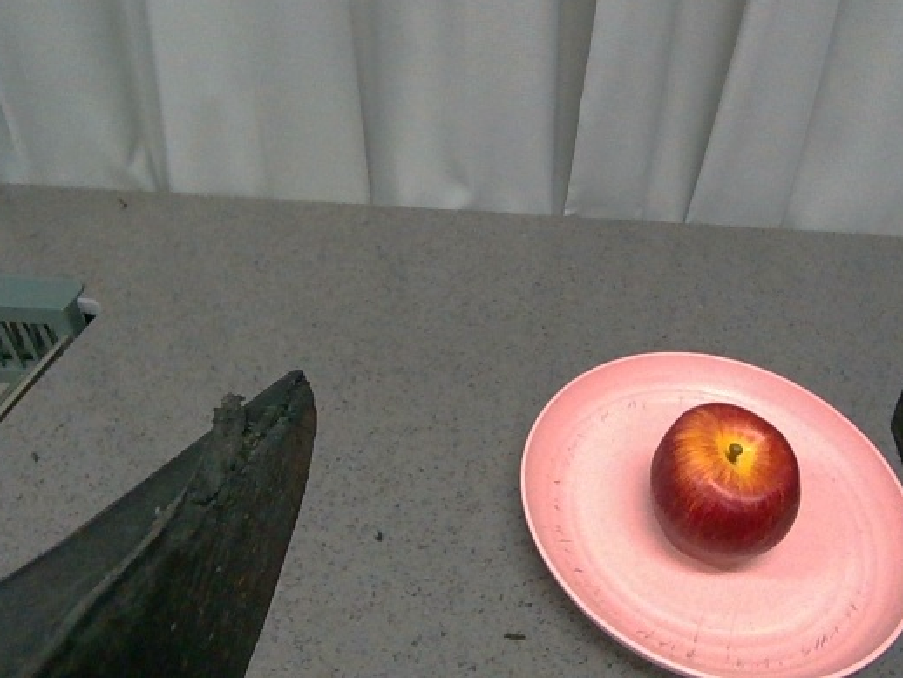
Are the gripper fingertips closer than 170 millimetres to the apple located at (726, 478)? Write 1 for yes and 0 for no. 0
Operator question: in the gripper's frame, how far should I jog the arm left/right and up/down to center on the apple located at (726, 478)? right 87 millimetres; down 198 millimetres
